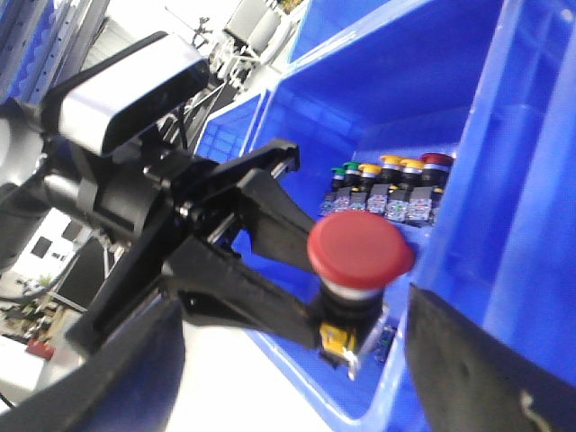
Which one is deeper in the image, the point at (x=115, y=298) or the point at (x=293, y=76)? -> The point at (x=293, y=76)
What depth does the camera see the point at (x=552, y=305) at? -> 20 cm
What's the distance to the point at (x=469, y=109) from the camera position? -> 50 cm
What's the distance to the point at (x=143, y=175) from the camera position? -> 23 cm
